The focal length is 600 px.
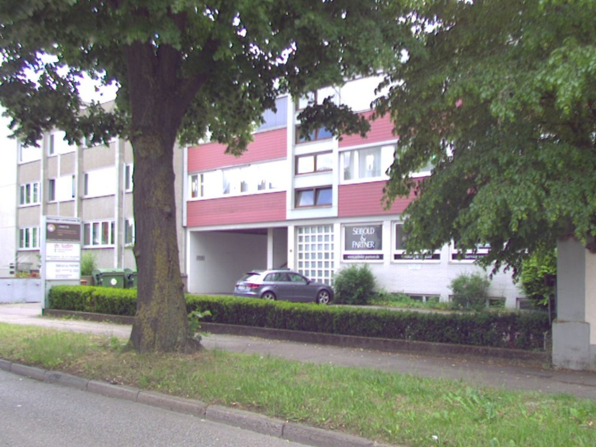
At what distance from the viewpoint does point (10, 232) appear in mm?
46747

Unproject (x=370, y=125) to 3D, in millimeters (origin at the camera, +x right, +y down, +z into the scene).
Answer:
(1198, -1572, 10051)

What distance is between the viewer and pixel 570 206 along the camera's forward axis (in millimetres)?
7477

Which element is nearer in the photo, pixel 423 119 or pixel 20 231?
pixel 423 119

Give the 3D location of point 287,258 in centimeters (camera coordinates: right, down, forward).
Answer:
(-49, 166, 2887)

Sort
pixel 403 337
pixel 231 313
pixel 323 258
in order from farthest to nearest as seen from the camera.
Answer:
pixel 323 258
pixel 231 313
pixel 403 337

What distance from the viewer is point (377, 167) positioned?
86.1ft

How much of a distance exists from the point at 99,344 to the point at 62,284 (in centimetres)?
956

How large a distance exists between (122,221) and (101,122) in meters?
26.9

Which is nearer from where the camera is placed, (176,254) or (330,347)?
(176,254)

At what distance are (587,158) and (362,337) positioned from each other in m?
4.94

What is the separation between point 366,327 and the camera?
449 inches

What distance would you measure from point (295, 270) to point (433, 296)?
24.4 ft

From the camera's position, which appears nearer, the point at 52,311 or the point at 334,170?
the point at 52,311

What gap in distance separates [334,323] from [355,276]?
12868mm

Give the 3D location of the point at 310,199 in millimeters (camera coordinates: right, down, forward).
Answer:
(591, -1142, 29815)

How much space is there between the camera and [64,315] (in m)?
18.5

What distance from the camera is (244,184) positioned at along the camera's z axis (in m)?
31.6

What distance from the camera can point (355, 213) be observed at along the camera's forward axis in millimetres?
26254

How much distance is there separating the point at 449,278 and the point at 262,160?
1146 centimetres

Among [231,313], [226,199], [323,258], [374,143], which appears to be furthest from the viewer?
[226,199]

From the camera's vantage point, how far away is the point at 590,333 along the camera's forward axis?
8.46m

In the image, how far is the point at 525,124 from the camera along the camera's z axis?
28.8ft
